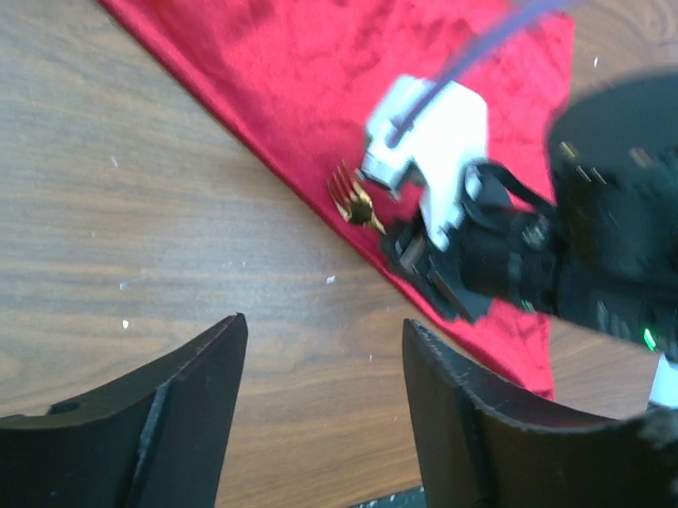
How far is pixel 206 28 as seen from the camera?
0.832ft

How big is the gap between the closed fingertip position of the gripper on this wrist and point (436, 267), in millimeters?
98

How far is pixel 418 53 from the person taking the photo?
333 millimetres

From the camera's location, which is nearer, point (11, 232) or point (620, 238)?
point (620, 238)

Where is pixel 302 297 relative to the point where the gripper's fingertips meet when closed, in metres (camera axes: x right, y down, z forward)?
(-0.026, 0.008, 0.179)

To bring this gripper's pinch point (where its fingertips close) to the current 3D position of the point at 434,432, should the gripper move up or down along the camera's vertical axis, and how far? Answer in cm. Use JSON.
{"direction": "down", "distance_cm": 1.8}

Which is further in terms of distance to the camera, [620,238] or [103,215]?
[103,215]

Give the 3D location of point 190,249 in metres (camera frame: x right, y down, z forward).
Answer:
(-0.105, -0.006, 0.278)

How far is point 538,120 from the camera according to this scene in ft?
1.373

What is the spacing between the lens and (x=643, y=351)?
645 mm

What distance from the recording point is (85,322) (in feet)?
0.841

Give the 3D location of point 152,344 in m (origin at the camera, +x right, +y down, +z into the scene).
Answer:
(-0.132, 0.059, 0.278)

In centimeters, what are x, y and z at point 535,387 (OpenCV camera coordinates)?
(22.6, 15.6, 48.9)

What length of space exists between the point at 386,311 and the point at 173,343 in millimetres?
179

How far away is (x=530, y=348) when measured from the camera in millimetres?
486

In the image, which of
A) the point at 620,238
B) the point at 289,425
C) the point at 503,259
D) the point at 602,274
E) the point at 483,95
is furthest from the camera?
the point at 483,95

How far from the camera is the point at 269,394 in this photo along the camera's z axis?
330 millimetres

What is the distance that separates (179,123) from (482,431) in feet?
0.844

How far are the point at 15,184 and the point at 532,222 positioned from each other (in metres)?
0.281

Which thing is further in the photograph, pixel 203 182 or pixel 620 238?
pixel 203 182

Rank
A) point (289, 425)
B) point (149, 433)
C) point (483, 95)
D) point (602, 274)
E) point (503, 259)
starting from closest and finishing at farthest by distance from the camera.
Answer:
1. point (149, 433)
2. point (602, 274)
3. point (503, 259)
4. point (289, 425)
5. point (483, 95)

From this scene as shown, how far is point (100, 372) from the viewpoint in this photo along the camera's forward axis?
266 mm

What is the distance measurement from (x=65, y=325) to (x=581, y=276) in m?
0.290

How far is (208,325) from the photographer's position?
0.968ft

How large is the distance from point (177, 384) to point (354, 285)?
26.6 cm

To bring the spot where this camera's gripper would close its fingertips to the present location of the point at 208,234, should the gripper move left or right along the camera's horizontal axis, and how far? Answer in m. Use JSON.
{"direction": "left", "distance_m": 0.086}

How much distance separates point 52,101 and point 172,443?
228mm
